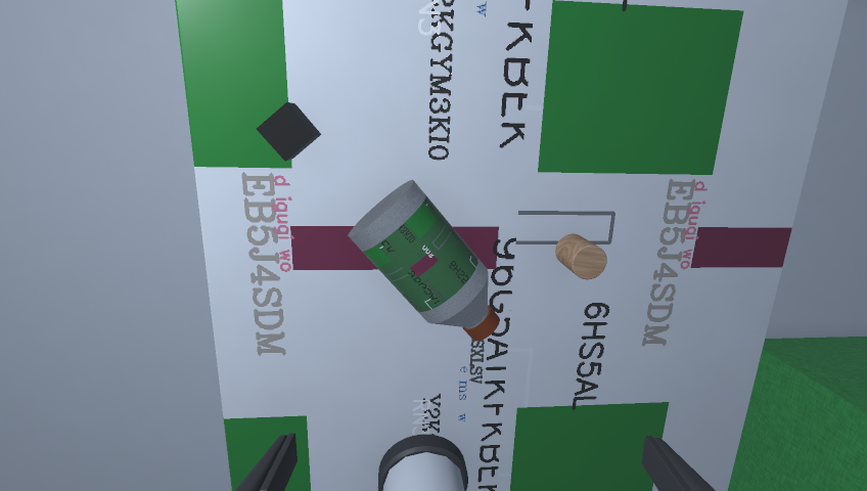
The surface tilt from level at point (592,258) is 0°.
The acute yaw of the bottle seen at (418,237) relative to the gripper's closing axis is 51°.
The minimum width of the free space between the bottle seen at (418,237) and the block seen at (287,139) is 7 centimetres.
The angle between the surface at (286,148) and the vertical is 90°.
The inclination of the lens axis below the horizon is 74°.
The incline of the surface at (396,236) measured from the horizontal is 2°.
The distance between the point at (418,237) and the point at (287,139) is 12 centimetres.
